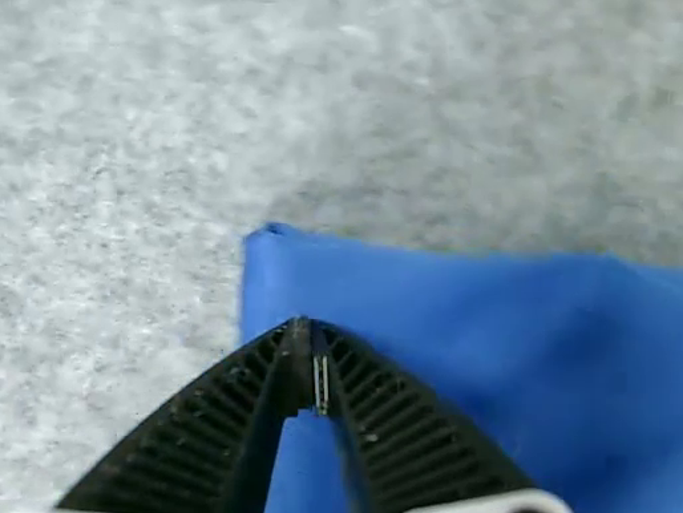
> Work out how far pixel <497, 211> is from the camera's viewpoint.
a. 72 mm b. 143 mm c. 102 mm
b. 143 mm
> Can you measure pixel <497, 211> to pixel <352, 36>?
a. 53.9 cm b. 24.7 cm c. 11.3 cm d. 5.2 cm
d. 5.2 cm
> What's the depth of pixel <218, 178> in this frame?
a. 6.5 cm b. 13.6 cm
b. 13.6 cm
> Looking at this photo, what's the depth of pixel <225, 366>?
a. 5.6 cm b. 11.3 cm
b. 11.3 cm
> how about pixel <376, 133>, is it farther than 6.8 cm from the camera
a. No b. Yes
b. Yes
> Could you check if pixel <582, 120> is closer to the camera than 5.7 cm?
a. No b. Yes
a. No
